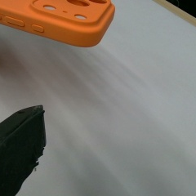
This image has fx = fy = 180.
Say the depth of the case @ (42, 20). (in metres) ~0.114 metres
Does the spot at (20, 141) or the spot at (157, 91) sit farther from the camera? the spot at (157, 91)
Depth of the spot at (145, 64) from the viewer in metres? ~0.234 metres
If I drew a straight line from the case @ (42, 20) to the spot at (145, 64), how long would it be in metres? ~0.156 metres
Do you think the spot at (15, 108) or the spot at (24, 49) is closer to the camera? the spot at (15, 108)
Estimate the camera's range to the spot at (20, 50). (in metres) ~0.218 metres
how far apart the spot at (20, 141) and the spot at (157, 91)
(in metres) ~0.173 metres
